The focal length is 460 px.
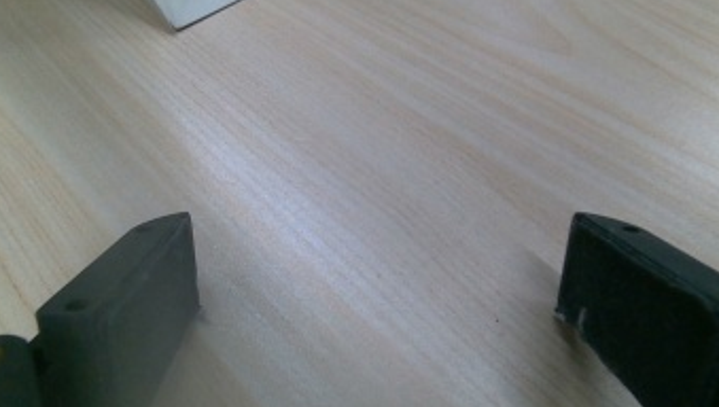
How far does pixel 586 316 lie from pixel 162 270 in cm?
7.5

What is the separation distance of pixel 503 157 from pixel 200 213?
80mm

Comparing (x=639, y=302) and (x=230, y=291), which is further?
(x=230, y=291)

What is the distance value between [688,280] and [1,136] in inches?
6.19

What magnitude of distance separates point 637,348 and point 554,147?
0.066 m

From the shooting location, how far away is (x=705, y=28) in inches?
5.96

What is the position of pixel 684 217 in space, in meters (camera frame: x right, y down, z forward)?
(0.080, 0.003, 0.117)

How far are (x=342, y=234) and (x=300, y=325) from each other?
0.024 m

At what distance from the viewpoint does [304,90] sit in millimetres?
133

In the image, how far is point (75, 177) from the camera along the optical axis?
0.116 metres

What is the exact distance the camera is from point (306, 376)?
0.310ft

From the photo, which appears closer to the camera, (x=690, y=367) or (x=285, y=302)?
(x=690, y=367)

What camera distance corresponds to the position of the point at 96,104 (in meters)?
0.128

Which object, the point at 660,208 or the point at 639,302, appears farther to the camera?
the point at 660,208

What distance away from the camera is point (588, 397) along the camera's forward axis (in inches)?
3.75

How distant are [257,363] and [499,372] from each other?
0.166ft

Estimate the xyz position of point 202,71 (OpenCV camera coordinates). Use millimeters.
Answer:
(-47, -40, 136)

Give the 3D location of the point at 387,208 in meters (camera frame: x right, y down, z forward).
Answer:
(0.007, 0.001, 0.115)

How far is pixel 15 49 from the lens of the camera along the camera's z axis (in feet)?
0.453

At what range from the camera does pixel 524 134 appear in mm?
128

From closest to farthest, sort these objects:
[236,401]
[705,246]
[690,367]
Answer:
[690,367] < [236,401] < [705,246]

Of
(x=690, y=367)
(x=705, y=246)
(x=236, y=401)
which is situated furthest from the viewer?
(x=705, y=246)

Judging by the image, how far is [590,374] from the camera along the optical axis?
9.7 cm
